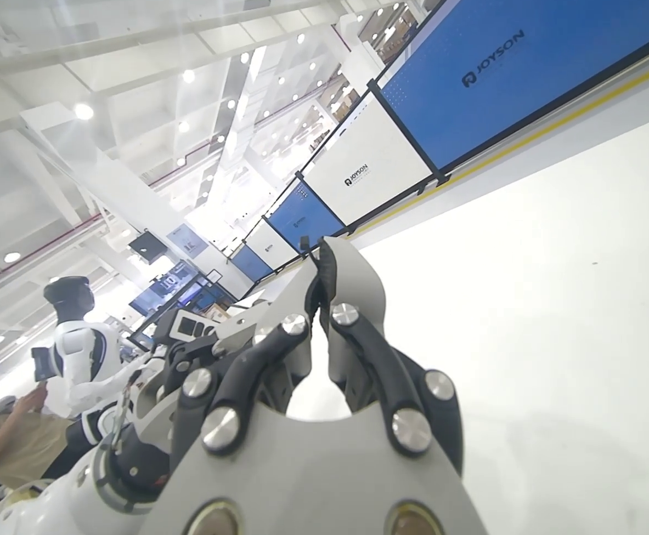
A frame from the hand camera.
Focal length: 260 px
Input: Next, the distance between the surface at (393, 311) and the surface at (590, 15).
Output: 226.7 centimetres.
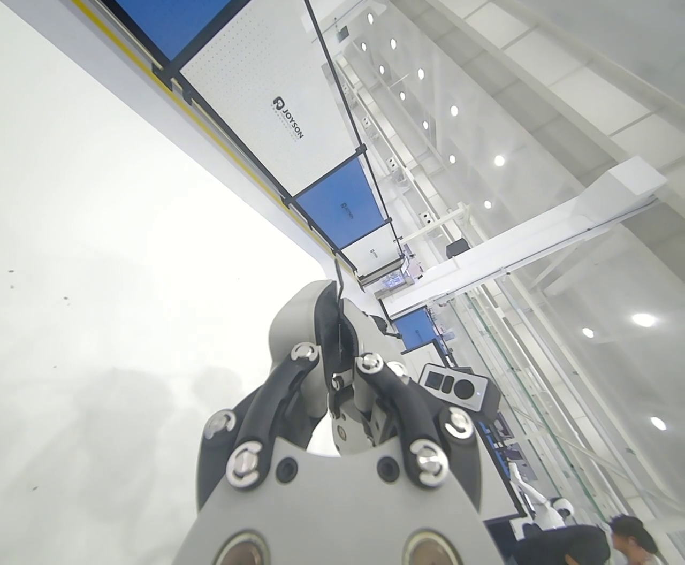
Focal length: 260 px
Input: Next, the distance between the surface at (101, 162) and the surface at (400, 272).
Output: 378.8 centimetres.
